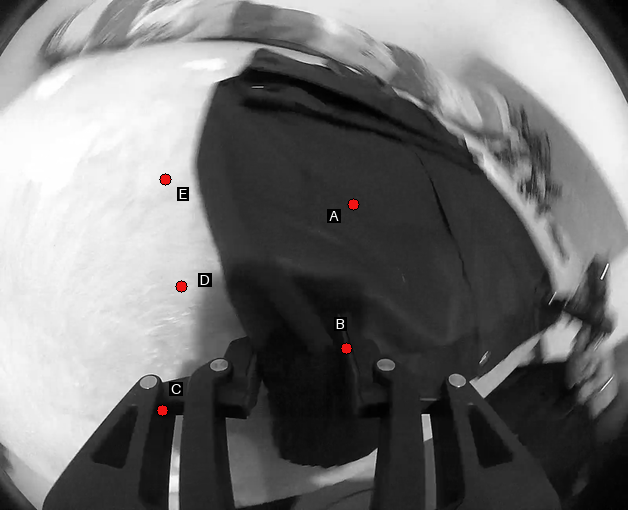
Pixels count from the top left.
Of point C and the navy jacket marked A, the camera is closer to point C.
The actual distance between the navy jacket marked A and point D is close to 13 cm.
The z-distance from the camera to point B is 9 cm.
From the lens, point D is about 11 cm away.
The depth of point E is 14 cm.
